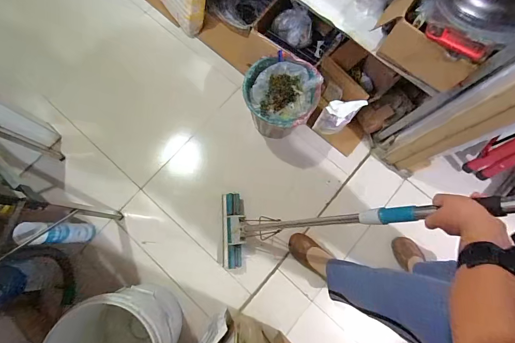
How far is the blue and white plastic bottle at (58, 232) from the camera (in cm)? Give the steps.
Edges: (11, 234), (95, 233)
Real span: about 27.4 cm
Span in the image = sqrt((95 - 11)^2 + (234 - 233)^2) = 84 px
Focal length: about 290 px
Depth = focal length * real span / span in the image = 290 * 27.4 / 84 = 94.6 cm
